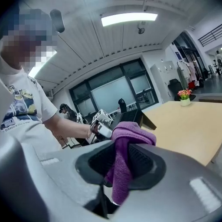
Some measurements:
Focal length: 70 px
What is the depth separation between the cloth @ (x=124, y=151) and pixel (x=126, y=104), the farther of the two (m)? 2.46 metres
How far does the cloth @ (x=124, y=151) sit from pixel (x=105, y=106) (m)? 2.60 metres
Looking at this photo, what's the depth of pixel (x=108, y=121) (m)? 0.29 metres
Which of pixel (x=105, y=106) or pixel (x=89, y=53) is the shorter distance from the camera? pixel (x=89, y=53)
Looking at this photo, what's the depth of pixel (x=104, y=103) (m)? 2.66 metres
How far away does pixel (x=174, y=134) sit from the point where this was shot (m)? 0.29 metres
